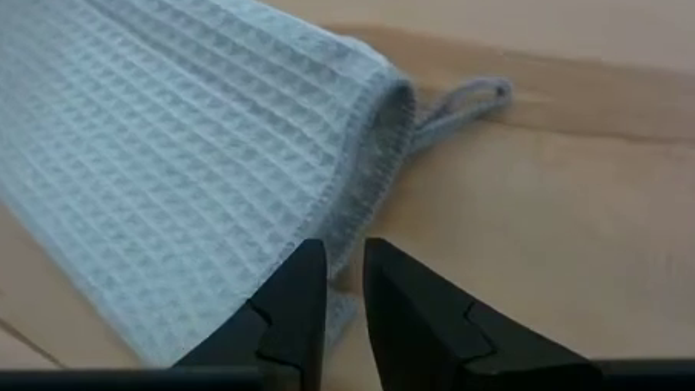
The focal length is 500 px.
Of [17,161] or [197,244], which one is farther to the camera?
[17,161]

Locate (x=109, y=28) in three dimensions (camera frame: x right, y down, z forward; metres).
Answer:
(-0.087, -0.061, 0.174)

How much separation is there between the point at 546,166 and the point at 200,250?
0.321ft

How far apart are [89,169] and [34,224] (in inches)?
1.19

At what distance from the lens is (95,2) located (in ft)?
0.578

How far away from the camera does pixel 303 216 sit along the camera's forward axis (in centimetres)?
13.3

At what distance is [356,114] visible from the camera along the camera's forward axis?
12.6 centimetres

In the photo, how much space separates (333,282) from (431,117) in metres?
0.056

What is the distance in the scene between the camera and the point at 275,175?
5.50 inches

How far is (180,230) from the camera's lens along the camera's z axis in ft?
0.491

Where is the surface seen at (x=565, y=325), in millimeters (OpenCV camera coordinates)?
(53, 32, 127)

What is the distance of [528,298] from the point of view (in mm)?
131

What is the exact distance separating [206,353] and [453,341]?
0.101 ft

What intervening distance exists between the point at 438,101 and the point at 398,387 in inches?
3.36

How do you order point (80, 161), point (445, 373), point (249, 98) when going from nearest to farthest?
point (445, 373), point (249, 98), point (80, 161)

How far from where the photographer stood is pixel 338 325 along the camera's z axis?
0.486ft

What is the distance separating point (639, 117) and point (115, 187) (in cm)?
15.3

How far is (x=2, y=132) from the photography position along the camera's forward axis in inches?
7.26

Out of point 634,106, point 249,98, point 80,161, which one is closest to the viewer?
point 634,106

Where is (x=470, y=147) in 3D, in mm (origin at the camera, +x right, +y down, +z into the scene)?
(33, -13, 140)

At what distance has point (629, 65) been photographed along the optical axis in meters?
0.127

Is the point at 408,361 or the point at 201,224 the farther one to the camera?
the point at 201,224

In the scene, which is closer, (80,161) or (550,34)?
(550,34)
